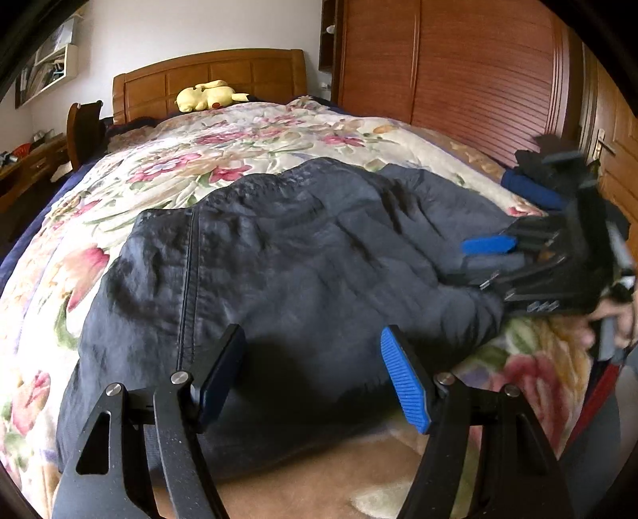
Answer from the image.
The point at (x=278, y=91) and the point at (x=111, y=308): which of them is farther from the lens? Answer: The point at (x=278, y=91) is more distant.
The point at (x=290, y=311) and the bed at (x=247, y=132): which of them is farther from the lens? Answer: The bed at (x=247, y=132) is more distant.
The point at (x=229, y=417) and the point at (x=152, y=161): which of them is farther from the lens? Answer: The point at (x=152, y=161) is more distant.
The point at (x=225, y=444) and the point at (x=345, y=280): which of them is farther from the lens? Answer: The point at (x=345, y=280) is more distant.
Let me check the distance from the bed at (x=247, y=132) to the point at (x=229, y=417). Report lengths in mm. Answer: approx 937 mm
